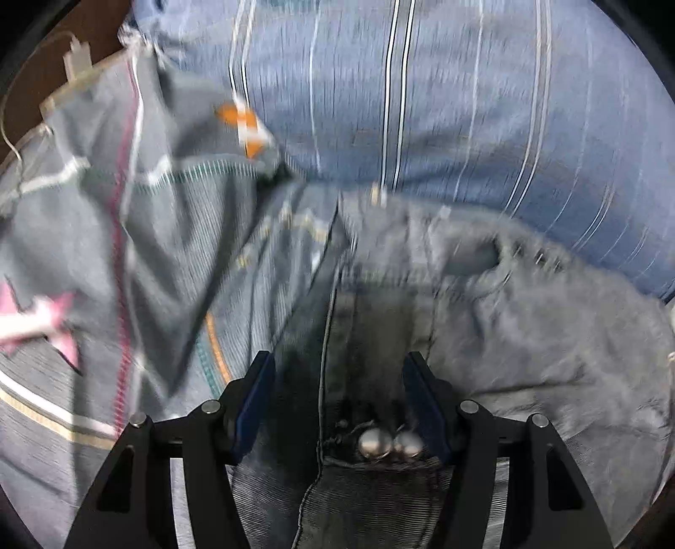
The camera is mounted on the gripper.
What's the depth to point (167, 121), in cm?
about 16.3 centimeters
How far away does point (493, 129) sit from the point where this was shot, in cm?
about 21.9 centimeters
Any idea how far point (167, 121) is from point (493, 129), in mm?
about 343 millimeters
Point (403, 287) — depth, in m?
about 0.217 meters
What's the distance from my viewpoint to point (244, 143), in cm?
about 21.8 centimeters
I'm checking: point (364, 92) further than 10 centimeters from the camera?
yes
